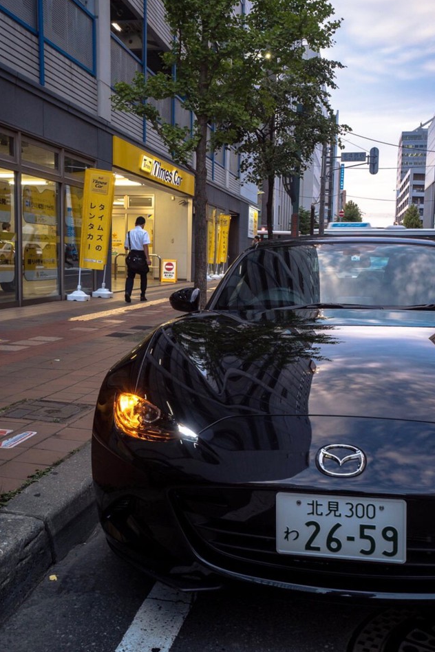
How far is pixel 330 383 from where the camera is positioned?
81.0 inches

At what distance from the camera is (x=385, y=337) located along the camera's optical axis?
2.49 meters

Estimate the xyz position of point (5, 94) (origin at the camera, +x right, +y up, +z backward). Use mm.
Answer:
(-3413, 3724, -9700)

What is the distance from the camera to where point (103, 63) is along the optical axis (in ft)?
44.0

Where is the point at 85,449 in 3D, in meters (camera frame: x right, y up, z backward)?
(-0.73, -0.69, -3.36)

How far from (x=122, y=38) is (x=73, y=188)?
6.06 metres

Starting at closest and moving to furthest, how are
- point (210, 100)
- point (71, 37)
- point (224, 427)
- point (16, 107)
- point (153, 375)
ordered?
point (224, 427), point (153, 375), point (210, 100), point (16, 107), point (71, 37)

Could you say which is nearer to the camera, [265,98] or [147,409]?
[147,409]

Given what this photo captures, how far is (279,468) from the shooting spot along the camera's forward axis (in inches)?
68.8

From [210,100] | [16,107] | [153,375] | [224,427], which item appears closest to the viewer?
[224,427]

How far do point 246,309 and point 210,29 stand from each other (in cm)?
615

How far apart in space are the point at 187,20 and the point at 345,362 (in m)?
7.37

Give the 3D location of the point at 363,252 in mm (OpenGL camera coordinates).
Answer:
(818, 416, -3378)

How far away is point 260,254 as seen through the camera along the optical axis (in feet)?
11.6

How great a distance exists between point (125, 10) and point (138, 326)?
10383 mm

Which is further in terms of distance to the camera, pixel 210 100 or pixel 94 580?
pixel 210 100

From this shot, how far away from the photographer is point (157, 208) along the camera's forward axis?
21.6 meters

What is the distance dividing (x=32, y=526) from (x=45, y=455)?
0.91m

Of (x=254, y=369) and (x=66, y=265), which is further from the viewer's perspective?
(x=66, y=265)

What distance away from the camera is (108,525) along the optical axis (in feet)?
6.69

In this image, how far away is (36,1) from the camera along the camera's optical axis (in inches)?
418

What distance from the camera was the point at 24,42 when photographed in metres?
10.3

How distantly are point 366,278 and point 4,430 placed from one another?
2.34 metres
